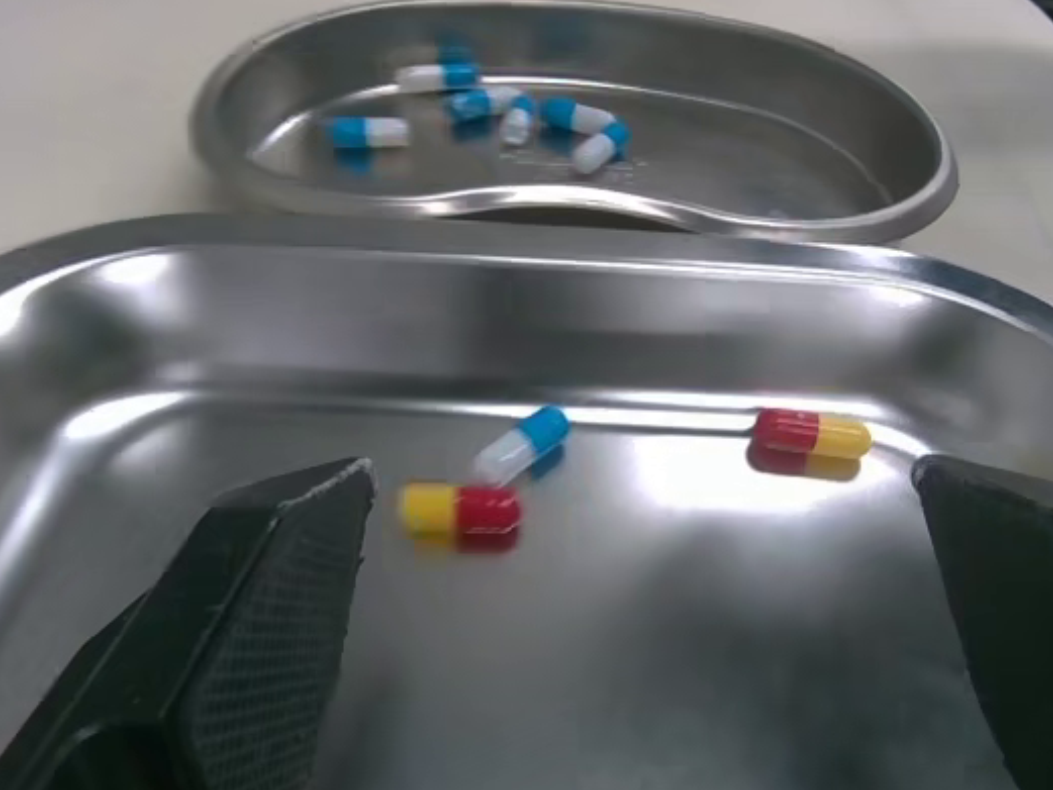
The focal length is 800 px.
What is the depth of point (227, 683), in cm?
6.2
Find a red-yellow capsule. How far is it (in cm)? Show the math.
Pixel: (803, 431)
Opposite edges: (755, 426), (872, 440)
Apparent size = sqrt((872 - 755)^2 + (440 - 426)^2) = 118 px
True size: about 2.2 cm
Distance from the camera = focal length * true size / apparent size = 800 * 2.2 / 118 = 14.9 cm
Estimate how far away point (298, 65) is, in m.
0.216
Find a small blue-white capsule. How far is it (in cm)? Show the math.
Pixel: (542, 431)
Opposite edges: (478, 478), (564, 415)
Apparent size = sqrt((564 - 478)^2 + (478 - 415)^2) = 107 px
True size: about 2.0 cm
Distance from the camera = focal length * true size / apparent size = 800 * 2.0 / 107 = 15.0 cm
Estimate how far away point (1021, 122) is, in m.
0.261
